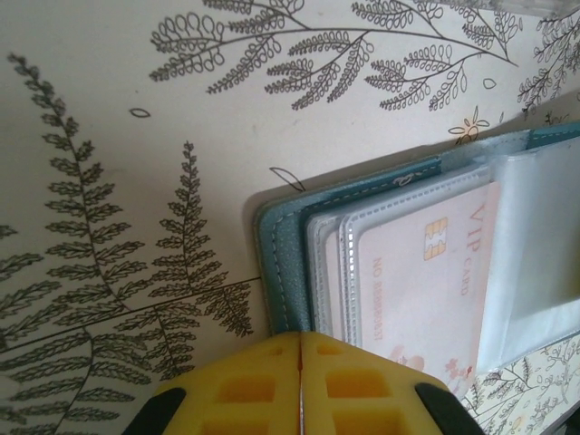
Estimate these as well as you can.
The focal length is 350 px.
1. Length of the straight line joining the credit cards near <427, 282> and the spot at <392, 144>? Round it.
Approximately 0.04 metres.
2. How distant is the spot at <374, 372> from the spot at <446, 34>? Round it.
Approximately 0.09 metres.
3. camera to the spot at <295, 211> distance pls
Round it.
Approximately 0.08 metres.
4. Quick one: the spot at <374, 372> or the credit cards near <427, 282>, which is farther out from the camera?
The credit cards near <427, 282>.
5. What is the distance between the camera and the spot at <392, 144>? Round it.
Approximately 0.10 metres.
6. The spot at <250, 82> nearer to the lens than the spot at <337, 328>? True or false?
True.
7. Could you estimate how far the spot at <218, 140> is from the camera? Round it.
Approximately 0.07 metres.
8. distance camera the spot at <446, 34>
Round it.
Approximately 0.09 metres.
